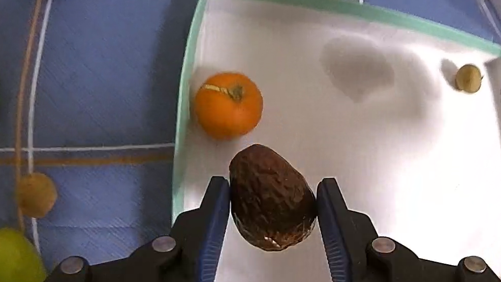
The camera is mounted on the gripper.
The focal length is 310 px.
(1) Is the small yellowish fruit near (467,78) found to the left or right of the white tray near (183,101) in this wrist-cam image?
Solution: Right
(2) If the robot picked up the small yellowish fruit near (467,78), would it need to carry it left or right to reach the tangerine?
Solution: Left
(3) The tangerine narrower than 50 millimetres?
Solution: Yes
